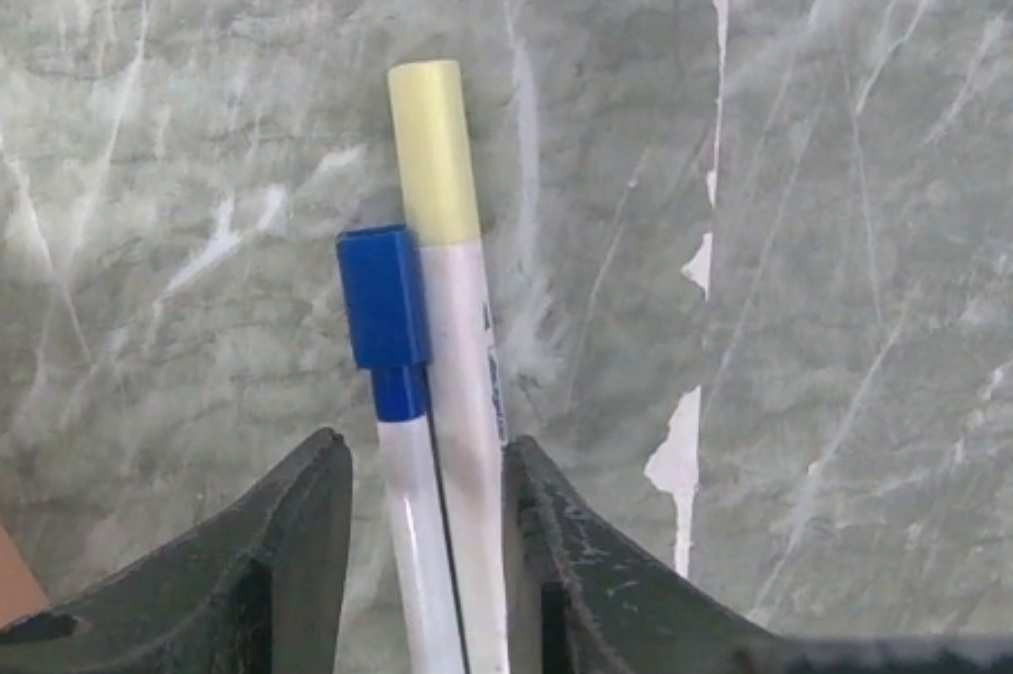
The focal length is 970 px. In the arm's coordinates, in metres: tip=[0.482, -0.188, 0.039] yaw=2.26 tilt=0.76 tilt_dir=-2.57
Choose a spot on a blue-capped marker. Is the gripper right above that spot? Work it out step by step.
Blue-capped marker: pixel (378, 259)
Spot straight below the gripper: (417, 418)
Error right in the image ≈ -0.007 m
Error up in the image ≈ 0.028 m
Image right, in the arm's axes = (cos(yaw), sin(yaw)) = (cos(2.26), sin(2.26)) = (-0.636, 0.772)
Image up, in the arm's axes = (-sin(yaw), cos(yaw)) = (-0.772, -0.636)
Move = error right · image right + error up · image up = -0.007 · (-0.636, 0.772) + 0.028 · (-0.772, -0.636) = (-0.017, -0.023) m
New position = tip + move = (0.482, -0.188) + (-0.017, -0.023) = (0.465, -0.211) m
Distance to move = √((-0.017)² + (-0.023)²) = 0.029 m
Lined up (within 0.02 m)? 0.029 ≥ 0.02, so no
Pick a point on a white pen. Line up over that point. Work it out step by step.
White pen: pixel (423, 82)
Spot straight below the gripper: (417, 418)
Error right in the image ≈ 0.000 m
Error up in the image ≈ 0.057 m
Image right, in the arm's axes = (cos(yaw), sin(yaw)) = (cos(2.26), sin(2.26)) = (-0.636, 0.772)
Image up, in the arm's axes = (-sin(yaw), cos(yaw)) = (-0.772, -0.636)
Move = error right · image right + error up · image up = 0.000 · (-0.636, 0.772) + 0.057 · (-0.772, -0.636) = (-0.044, -0.036) m
New position = tip + move = (0.482, -0.188) + (-0.044, -0.036) = (0.438, -0.224) m
Distance to move = √((-0.044)² + (-0.036)²) = 0.057 m
Lined up before moving (within 0.02 m)? 0.057 ≥ 0.02, so no
